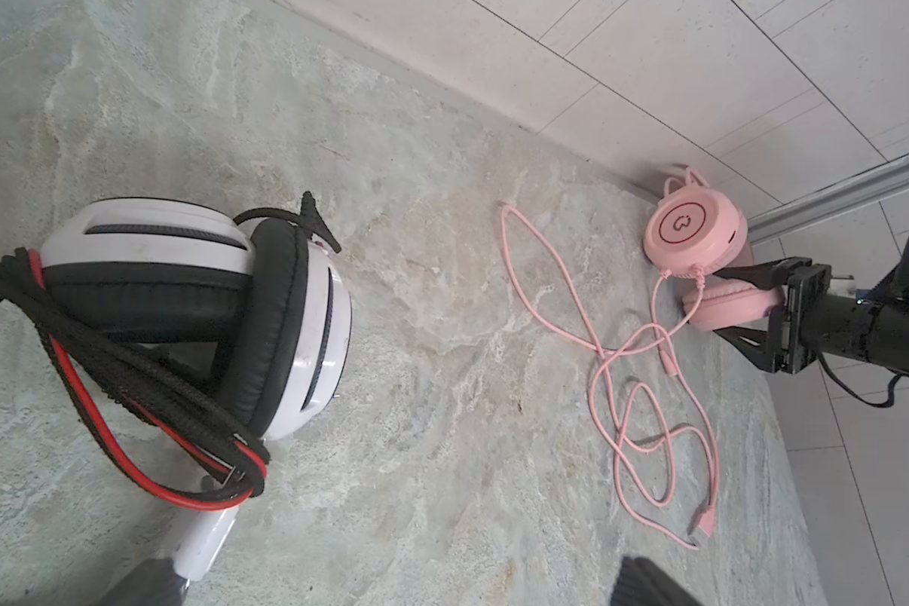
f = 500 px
Projected onto the approach axis, the distance from the fingertips to the white headphones at [316, 314] comes to 13.5 cm.
I need to move sideways to line up with the white headphones at [316, 314], and the move is 3.3 cm left.
